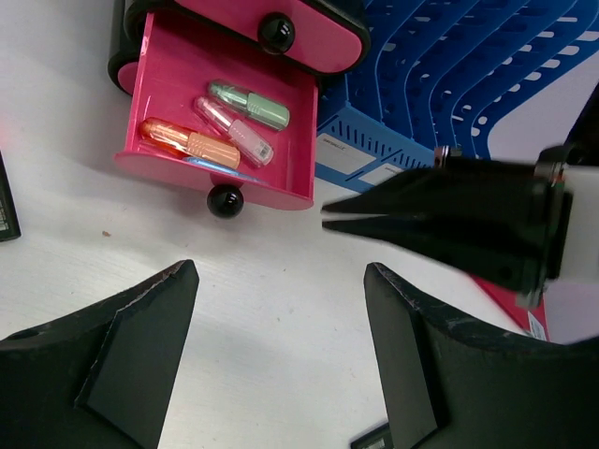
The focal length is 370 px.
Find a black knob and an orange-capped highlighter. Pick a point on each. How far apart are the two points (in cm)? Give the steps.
Black knob: pixel (275, 30), depth ≈ 28.0 cm
Orange-capped highlighter: pixel (169, 136), depth ≈ 29.4 cm
Difference in the image plane ≈ 11.6 cm
Depth difference = 29.4 − 28.0 = 1.4 cm
Straight-line distance = √(difference in the image plane² + depth difference²) = √(11.6² + 1.4²) = 11.7 cm
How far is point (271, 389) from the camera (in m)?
0.360
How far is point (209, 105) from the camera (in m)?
0.325
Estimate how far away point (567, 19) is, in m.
0.446
